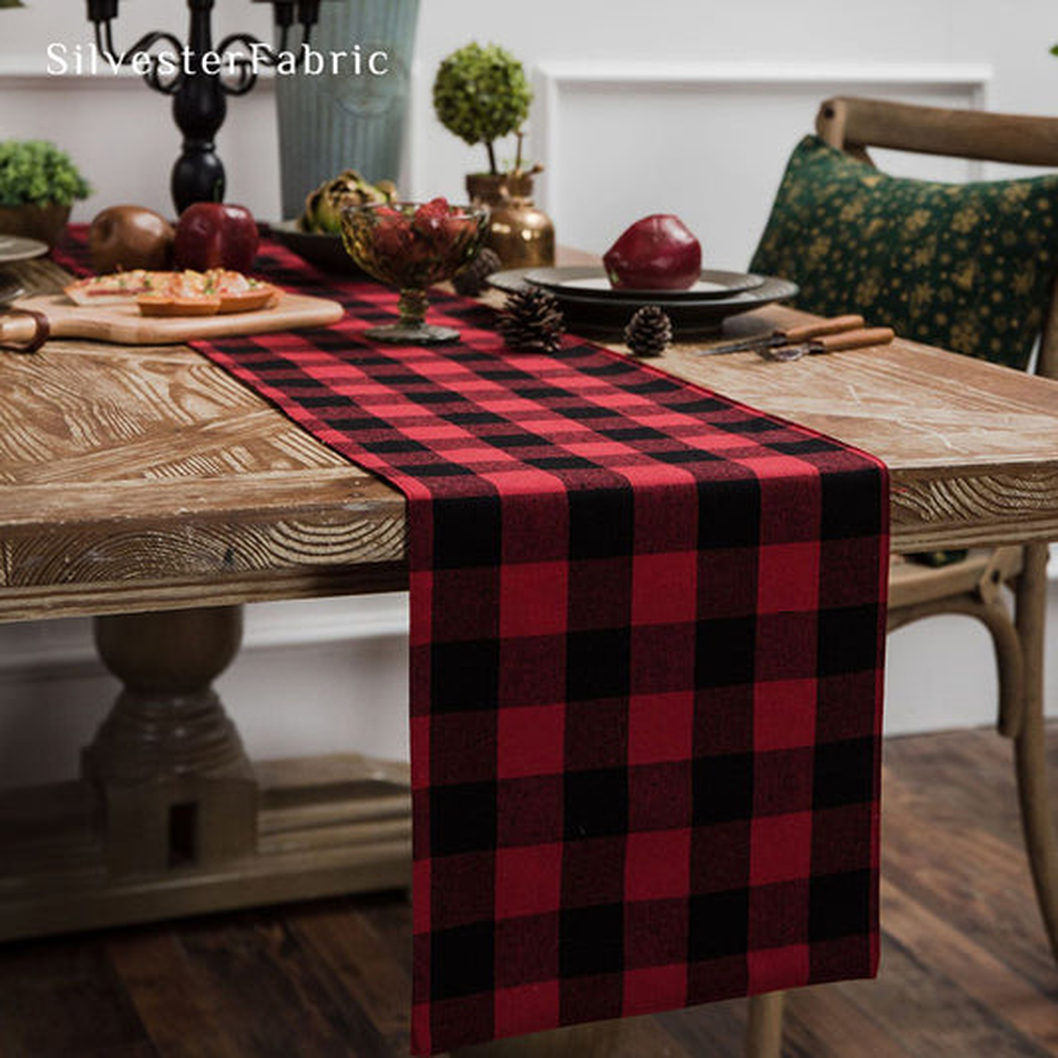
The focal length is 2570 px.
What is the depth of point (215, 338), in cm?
212.4
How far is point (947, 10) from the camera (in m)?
3.326
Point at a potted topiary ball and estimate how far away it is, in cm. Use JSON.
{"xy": [485, 120], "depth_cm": 265.2}
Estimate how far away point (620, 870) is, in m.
1.729
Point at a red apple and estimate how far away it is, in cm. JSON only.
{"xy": [654, 255], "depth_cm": 220.2}
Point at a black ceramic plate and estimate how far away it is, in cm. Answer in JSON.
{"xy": [624, 308], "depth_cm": 215.8}
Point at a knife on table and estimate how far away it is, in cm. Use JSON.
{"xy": [785, 336], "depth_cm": 213.0}
